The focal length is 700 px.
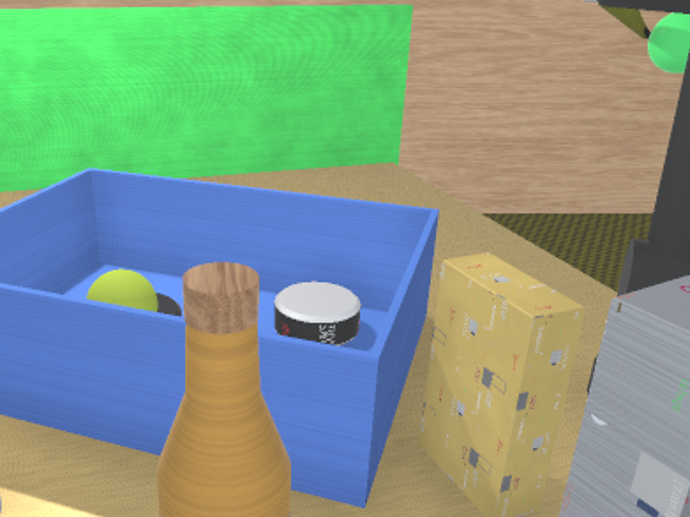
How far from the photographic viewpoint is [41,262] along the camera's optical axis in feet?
2.32

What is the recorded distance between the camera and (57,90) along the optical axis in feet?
3.39

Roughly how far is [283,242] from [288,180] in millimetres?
445

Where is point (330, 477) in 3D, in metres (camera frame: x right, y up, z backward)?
(-0.011, -0.151, -0.478)

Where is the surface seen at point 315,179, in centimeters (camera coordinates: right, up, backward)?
(-5.5, 13.5, -119.6)

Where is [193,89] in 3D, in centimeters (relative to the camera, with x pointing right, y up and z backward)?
(-24.8, 27.5, -111.7)

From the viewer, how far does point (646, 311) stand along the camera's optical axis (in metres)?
0.34

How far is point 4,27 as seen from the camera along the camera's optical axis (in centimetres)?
97.3

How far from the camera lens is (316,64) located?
118.6cm

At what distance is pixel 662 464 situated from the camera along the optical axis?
0.34 metres

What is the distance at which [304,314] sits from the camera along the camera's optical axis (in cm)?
65.6

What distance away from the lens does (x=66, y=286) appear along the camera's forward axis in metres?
0.76

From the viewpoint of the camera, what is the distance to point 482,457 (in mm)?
478

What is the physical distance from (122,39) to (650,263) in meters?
0.82
